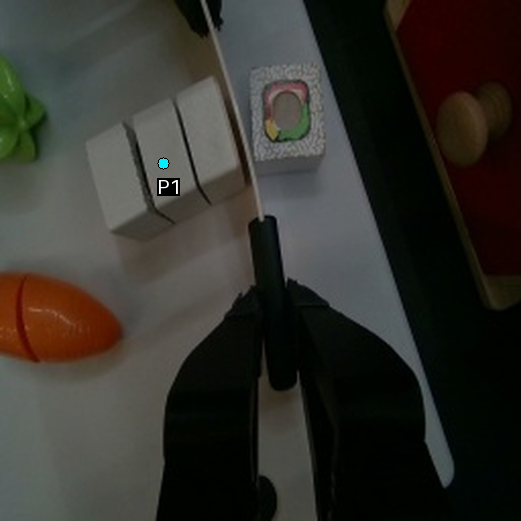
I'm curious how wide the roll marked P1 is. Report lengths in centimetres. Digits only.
2.2
